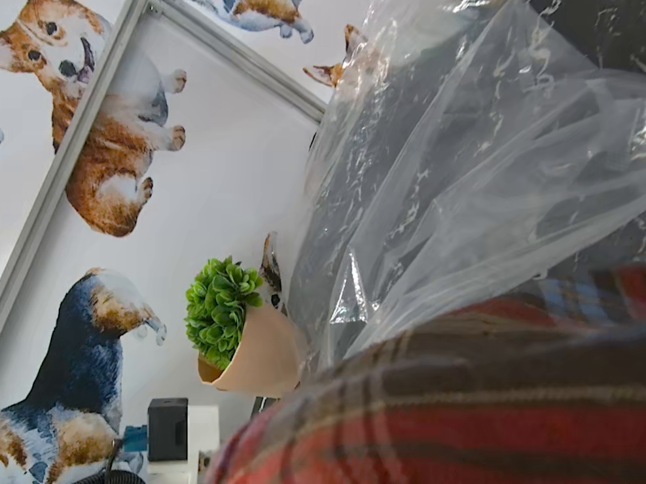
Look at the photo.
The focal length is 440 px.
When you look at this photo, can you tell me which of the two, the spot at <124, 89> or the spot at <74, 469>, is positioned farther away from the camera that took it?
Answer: The spot at <124, 89>
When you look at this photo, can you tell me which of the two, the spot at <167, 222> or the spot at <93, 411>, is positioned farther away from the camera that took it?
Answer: The spot at <167, 222>
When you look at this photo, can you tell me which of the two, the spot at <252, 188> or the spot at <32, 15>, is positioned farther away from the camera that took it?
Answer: The spot at <252, 188>
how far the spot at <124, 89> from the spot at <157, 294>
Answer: 0.330 m
